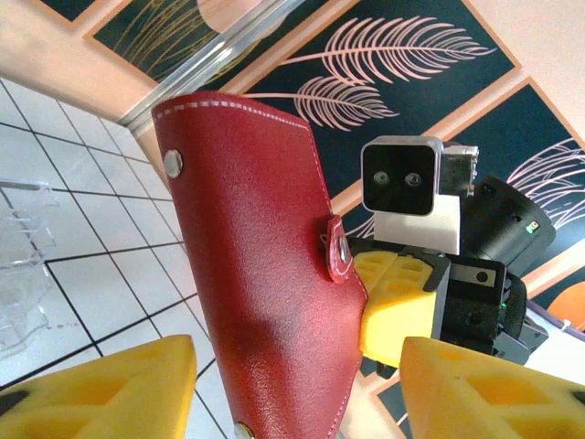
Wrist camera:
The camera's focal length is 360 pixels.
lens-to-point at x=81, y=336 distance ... 0.356 meters.
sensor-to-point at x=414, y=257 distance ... 0.189 meters.
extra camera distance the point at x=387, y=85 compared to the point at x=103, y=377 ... 0.673 meters.
